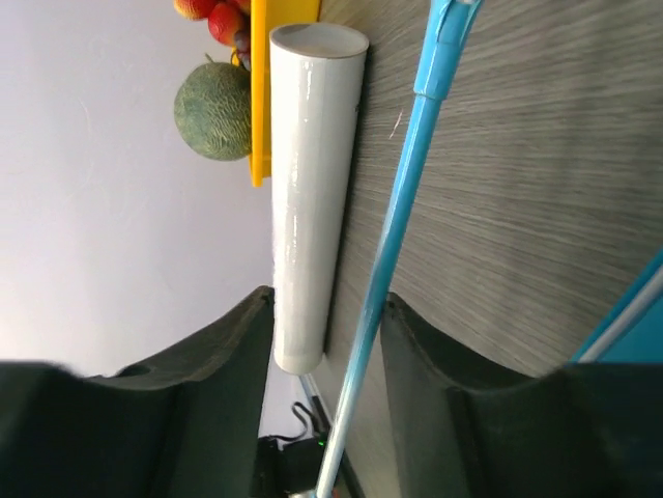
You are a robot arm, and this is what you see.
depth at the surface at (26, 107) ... 59.9 centimetres
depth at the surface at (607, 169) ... 11.6 centimetres
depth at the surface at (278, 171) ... 32.1 centimetres
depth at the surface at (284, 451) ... 51.1 centimetres
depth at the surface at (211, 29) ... 40.9 centimetres
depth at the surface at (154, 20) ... 61.6 centimetres
